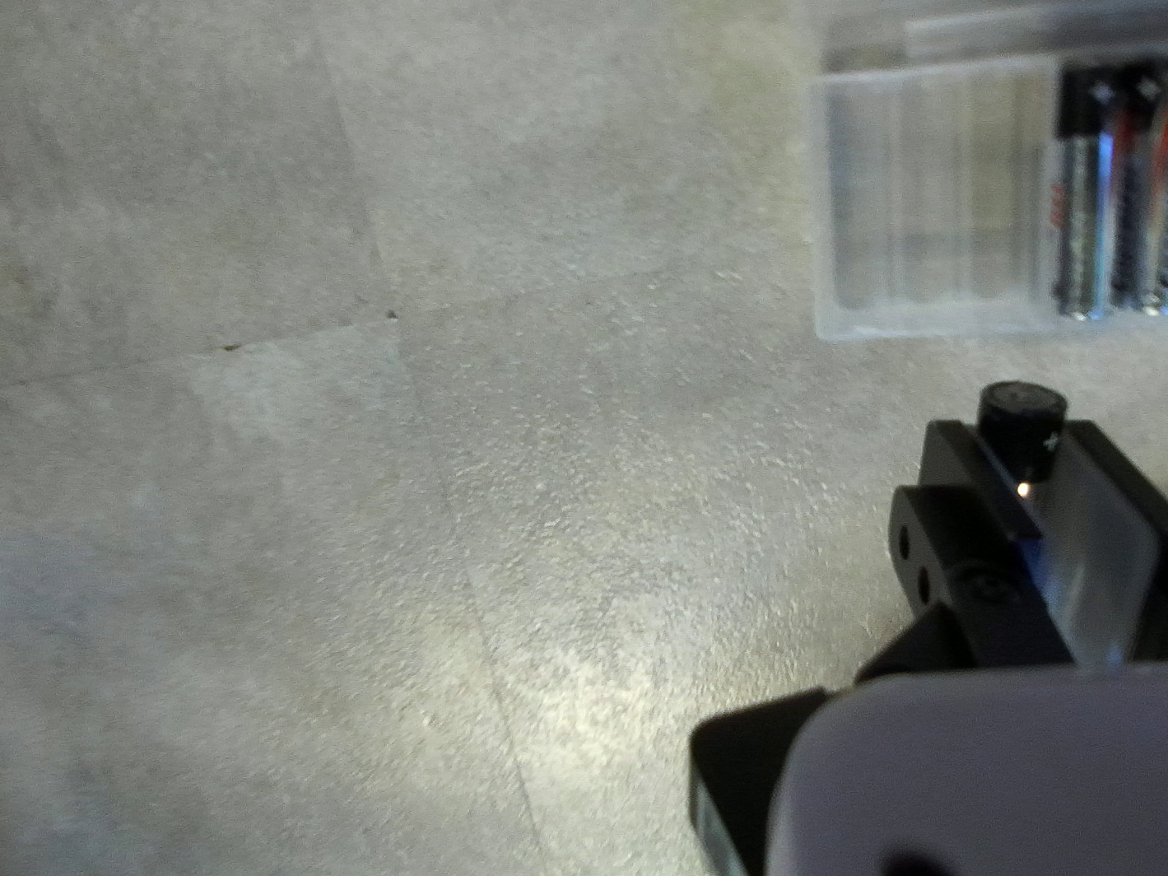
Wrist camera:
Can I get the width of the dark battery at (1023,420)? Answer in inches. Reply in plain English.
The dark battery at (1023,420): about 0.5 inches.

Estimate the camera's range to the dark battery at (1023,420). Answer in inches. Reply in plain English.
Looks like 5.7 inches.

